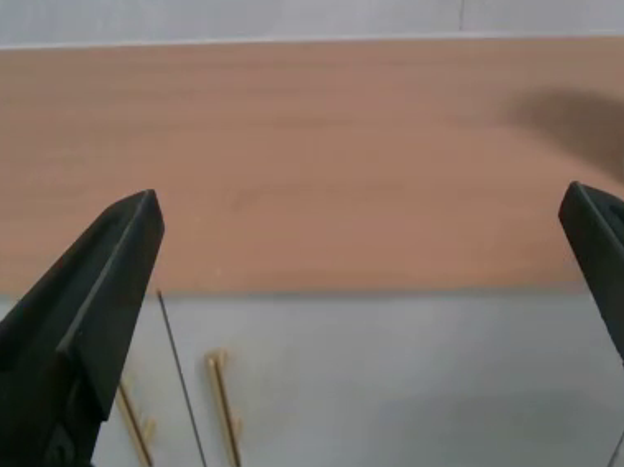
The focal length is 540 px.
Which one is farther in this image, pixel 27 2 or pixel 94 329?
pixel 27 2

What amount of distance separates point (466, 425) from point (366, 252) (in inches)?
8.03

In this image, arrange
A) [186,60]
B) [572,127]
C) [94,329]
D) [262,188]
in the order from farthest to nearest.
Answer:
[186,60] → [572,127] → [262,188] → [94,329]

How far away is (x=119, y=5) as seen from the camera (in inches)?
31.06

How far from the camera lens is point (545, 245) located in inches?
13.54

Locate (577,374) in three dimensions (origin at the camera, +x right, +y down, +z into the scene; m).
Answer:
(0.204, 0.108, 0.404)

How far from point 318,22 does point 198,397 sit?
59.2 cm

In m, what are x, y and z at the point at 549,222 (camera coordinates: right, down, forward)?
(0.165, -0.008, 0.365)

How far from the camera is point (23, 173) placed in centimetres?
46.0

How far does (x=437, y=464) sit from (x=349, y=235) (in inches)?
10.26

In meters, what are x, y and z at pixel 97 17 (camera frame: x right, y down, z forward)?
(-0.321, -0.325, 0.799)

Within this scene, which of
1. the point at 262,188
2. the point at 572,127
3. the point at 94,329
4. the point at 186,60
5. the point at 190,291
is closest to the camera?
the point at 94,329

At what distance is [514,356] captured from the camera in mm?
391

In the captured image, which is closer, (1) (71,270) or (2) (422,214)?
(1) (71,270)

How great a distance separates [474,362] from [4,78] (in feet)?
2.212

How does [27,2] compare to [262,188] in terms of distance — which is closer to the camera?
[262,188]

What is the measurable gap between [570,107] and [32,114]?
1.882ft

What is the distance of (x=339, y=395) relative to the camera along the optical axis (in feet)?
1.388

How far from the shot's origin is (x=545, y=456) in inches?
18.71

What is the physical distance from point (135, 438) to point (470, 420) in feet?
0.904

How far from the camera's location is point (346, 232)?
36.5cm

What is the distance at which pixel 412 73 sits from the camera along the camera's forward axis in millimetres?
662

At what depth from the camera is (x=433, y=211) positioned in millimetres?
383
